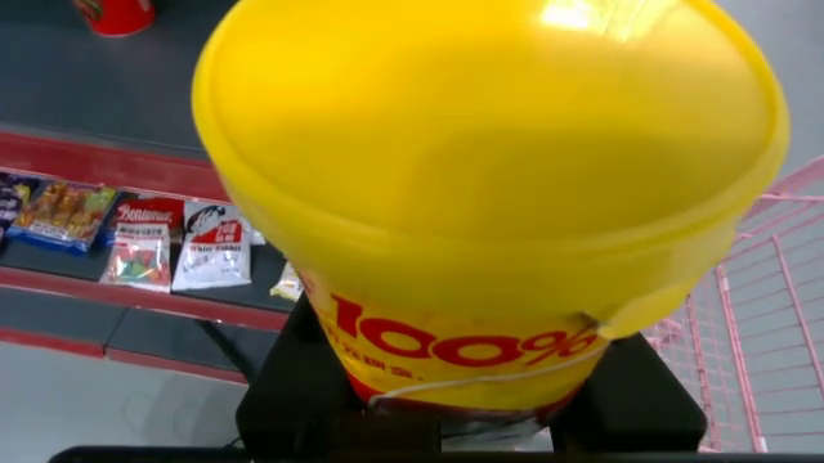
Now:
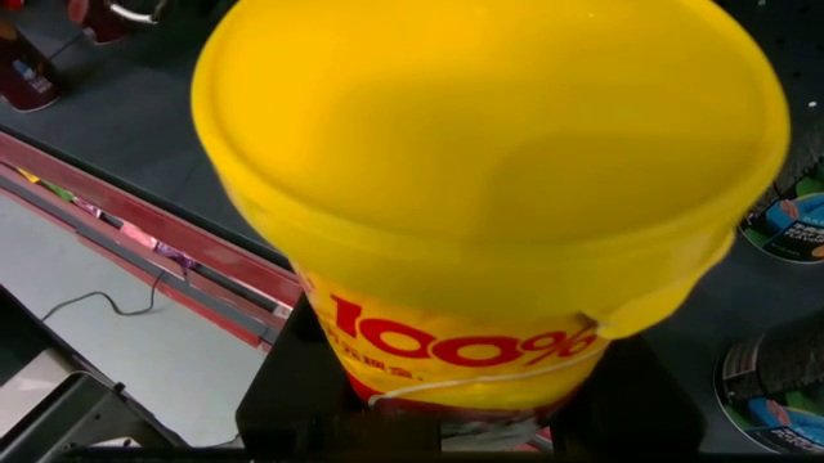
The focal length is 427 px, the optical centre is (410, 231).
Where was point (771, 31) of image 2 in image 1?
out of view
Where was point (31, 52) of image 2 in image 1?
out of view
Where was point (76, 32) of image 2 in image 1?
out of view
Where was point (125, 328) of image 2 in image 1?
out of view
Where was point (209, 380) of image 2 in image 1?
[45, 410]
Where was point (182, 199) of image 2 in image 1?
out of view
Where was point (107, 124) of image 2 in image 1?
out of view
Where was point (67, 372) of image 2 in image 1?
out of view
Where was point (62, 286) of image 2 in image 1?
out of view
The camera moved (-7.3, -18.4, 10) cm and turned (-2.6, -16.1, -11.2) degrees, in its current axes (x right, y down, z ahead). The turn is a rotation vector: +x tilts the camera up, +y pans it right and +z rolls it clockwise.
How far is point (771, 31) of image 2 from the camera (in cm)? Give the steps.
In image 1: out of view, so can't triangulate
Estimated depth: about 32.3 cm
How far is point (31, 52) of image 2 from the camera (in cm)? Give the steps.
In image 1: out of view, so can't triangulate
Estimated depth: about 47.0 cm
